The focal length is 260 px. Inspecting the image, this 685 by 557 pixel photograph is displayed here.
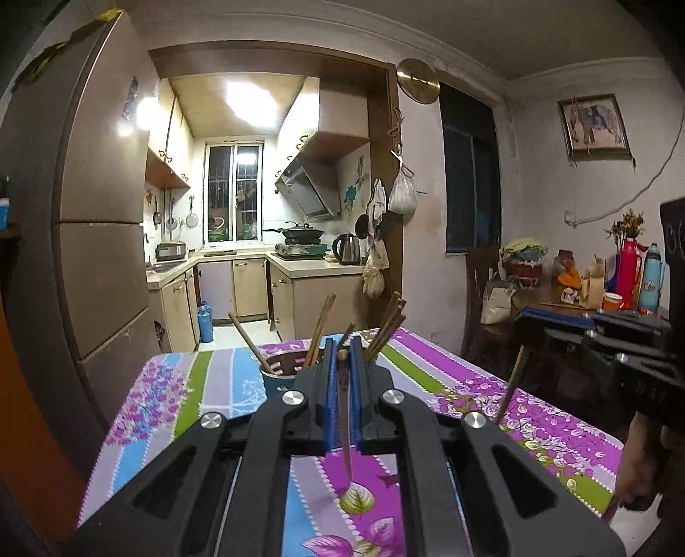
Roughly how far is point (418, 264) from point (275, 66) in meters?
1.509

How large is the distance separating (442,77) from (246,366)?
2.205 m

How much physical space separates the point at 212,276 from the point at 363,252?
1.800 m

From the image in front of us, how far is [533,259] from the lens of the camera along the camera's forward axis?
1.638m

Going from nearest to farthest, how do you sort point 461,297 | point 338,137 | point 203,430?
1. point 203,430
2. point 338,137
3. point 461,297

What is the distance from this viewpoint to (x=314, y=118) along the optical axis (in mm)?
1475

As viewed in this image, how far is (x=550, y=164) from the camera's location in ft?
4.913

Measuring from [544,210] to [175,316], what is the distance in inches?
115.29

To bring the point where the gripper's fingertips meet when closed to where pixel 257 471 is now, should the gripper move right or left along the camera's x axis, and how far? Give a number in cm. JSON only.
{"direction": "left", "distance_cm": 2.1}

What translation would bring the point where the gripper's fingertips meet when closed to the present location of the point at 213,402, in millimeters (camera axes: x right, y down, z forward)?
(-245, 190, 283)

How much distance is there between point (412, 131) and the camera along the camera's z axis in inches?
53.45

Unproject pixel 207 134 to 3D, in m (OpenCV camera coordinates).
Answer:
(-1.702, -1.856, 2.574)

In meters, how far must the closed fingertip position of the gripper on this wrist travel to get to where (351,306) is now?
1.590

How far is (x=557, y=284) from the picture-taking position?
1.413 metres

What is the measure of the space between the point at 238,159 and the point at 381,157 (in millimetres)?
2389

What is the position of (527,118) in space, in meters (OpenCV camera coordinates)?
(1.642, -1.471, 1.554)

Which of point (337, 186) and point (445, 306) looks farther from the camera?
point (337, 186)

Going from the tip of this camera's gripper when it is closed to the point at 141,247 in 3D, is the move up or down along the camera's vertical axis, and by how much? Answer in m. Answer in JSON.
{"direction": "up", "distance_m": 0.183}

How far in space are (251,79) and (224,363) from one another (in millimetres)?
2176

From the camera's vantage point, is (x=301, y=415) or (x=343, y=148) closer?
(x=301, y=415)

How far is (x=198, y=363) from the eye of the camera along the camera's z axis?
22.18 inches

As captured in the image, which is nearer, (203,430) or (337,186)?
(203,430)

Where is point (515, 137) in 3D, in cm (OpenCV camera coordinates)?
(157.7, -133.8, 174.5)

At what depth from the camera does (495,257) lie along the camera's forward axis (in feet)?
5.876

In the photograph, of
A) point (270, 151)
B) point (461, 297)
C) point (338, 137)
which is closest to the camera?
point (338, 137)

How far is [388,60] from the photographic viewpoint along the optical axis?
3.946ft

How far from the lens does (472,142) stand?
1692 millimetres
